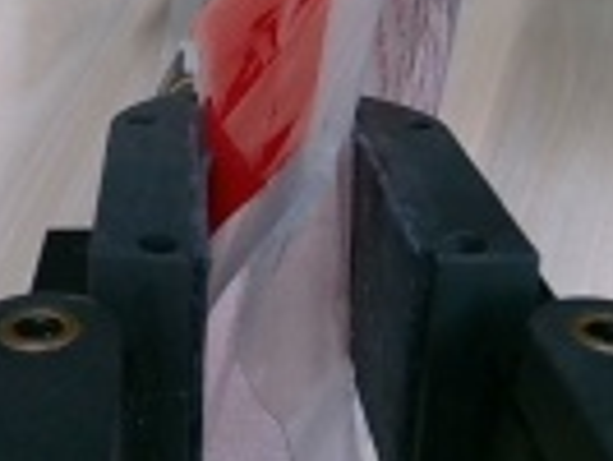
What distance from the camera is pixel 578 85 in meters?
0.430

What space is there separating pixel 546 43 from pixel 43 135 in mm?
216

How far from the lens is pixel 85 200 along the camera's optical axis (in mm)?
357

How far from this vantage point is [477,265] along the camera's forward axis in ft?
0.268

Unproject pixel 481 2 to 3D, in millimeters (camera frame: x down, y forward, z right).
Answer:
(-98, 434, 74)

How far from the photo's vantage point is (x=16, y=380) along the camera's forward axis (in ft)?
0.228

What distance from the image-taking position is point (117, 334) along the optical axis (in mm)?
75

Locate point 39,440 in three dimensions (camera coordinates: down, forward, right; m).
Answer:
(0.014, 0.064, -0.017)

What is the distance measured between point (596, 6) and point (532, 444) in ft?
1.313

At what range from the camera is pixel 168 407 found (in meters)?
0.085

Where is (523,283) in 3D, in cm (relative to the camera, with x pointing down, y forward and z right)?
(0.4, 8.3, 1.7)

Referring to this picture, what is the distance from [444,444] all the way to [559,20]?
381 millimetres

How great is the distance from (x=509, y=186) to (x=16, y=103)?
193 mm

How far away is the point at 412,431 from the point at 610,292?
32.4cm

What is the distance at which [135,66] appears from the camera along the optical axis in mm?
382

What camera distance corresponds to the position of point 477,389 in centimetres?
8.7

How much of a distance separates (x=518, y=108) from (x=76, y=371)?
0.367 meters

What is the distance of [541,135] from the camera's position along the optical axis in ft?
1.362
